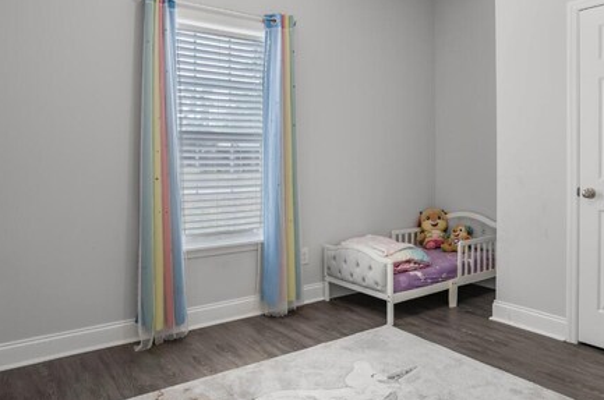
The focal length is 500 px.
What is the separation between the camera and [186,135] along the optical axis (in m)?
3.47

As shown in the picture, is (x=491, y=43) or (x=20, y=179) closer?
(x=20, y=179)

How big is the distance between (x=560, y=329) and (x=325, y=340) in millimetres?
1526

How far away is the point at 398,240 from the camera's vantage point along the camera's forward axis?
15.3 ft

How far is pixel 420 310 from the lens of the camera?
3928mm

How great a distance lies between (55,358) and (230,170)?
5.20 feet

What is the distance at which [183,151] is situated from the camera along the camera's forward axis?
137 inches

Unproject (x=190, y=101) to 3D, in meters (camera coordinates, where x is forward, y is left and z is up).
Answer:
(3.46, 0.76, 0.69)

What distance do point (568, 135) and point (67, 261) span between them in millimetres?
3196

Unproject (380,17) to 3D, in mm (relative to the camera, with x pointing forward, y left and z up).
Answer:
(4436, -712, 1664)

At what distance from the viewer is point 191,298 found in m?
3.57

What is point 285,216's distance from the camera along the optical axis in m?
3.79

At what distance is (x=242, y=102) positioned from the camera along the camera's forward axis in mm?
3684

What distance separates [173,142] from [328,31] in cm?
169

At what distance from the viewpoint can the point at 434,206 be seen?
16.5 feet

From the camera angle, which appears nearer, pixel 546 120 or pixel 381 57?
pixel 546 120

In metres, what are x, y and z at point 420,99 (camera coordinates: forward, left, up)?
(4.82, -1.17, 0.99)

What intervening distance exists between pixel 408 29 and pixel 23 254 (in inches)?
144

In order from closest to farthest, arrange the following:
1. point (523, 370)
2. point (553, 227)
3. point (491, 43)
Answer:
point (523, 370) < point (553, 227) < point (491, 43)

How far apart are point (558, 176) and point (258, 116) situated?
7.02 ft

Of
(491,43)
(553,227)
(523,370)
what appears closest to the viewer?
(523,370)

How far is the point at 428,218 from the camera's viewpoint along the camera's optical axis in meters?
4.82

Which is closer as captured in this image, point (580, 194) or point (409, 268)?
point (580, 194)
